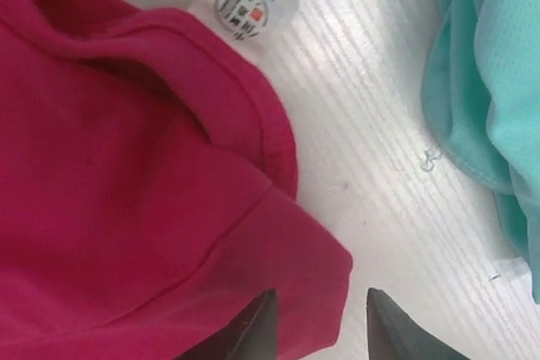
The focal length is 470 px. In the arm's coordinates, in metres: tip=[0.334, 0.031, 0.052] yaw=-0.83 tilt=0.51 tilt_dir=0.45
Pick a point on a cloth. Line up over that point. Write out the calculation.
Cloth: at (122, 210)
Where the gripper would land: (316, 279)
Offset right in the picture ~ -0.061 m
Offset up in the picture ~ 0.025 m
Picture right, in the arm's axes = (cos(yaw), sin(yaw)) = (cos(-0.83), sin(-0.83)) = (0.675, -0.738)
Picture up, in the arm's axes = (-sin(yaw), cos(yaw)) = (0.738, 0.675)
Move = offset right * picture right + offset up * picture up = -0.061 * (0.675, -0.738) + 0.025 * (0.738, 0.675) = (-0.023, 0.062) m
Target = tip + move = (0.334, 0.031) + (-0.023, 0.062) = (0.311, 0.093) m
Length of the move = sqrt((-0.023)**2 + 0.062**2) = 0.066 m
Lined up already (within 0.02 m)? 0.066 >= 0.02, so no
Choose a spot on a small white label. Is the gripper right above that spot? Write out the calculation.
Small white label: at (241, 2)
Where the gripper would land: (316, 279)
Offset right in the picture ~ -0.019 m
Offset up in the picture ~ 0.085 m
Picture right, in the arm's axes = (cos(yaw), sin(yaw)) = (cos(-0.83), sin(-0.83)) = (0.675, -0.738)
Picture up, in the arm's axes = (-sin(yaw), cos(yaw)) = (0.738, 0.675)
Move = offset right * picture right + offset up * picture up = -0.019 * (0.675, -0.738) + 0.085 * (0.738, 0.675) = (0.050, 0.071) m
Target = tip + move = (0.334, 0.031) + (0.050, 0.071) = (0.384, 0.102) m
Length of the move = sqrt(0.050**2 + 0.071**2) = 0.087 m
Lined up (within 0.02 m)? 0.087 >= 0.02, so no
